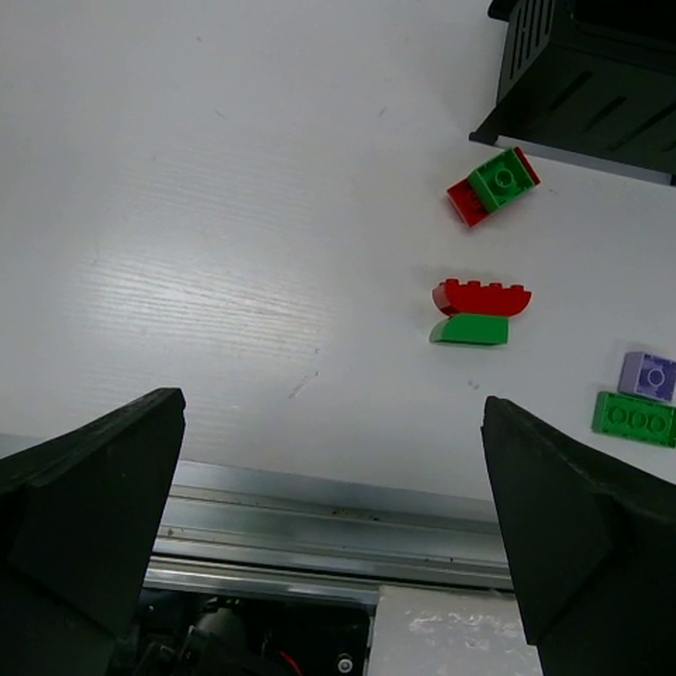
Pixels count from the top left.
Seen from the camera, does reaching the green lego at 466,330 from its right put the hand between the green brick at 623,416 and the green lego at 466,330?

Yes

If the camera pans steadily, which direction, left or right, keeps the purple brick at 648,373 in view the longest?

Right

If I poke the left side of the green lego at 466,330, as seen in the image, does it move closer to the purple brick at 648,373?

Yes

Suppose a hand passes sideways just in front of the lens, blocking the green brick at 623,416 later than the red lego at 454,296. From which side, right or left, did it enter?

Left

